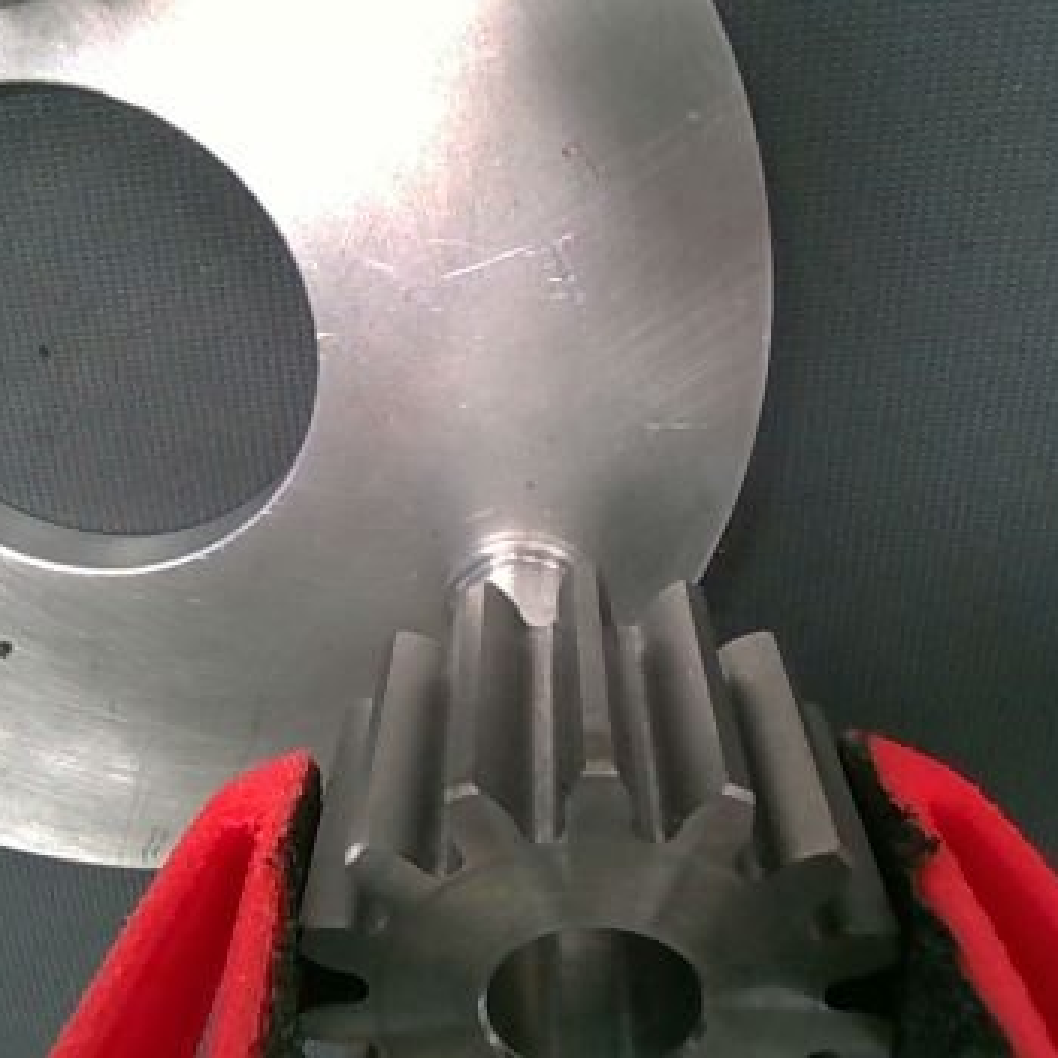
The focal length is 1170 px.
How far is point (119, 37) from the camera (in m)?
0.10
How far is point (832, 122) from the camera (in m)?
0.11
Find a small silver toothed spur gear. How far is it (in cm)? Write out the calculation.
Location: (566, 917)
Opposite edges: (323, 812), (892, 926)
Apparent size = √((892 - 323)² + (926 - 812)²) = 580 px
Actual size ≈ 4.0 cm
Depth = focal length · actual size / apparent size = 1170 · 4.0 / 580 = 8.1 cm
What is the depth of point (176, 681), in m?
0.13
